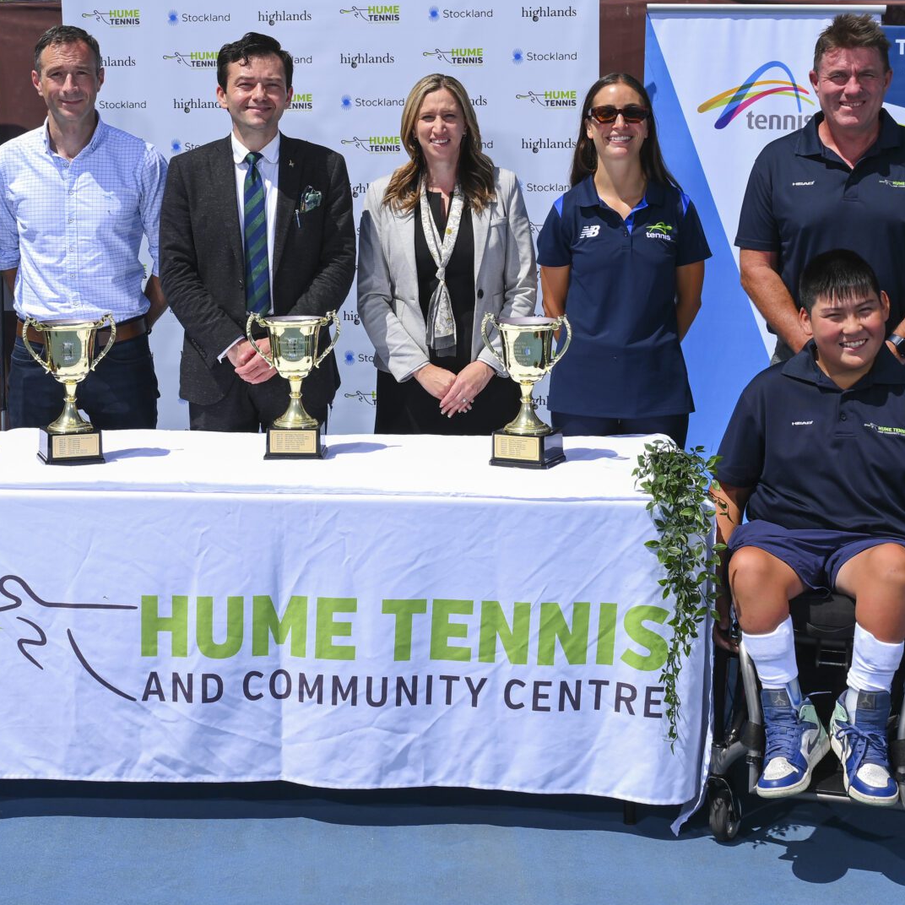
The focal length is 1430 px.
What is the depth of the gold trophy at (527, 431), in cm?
346.3
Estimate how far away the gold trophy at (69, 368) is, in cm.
357.6
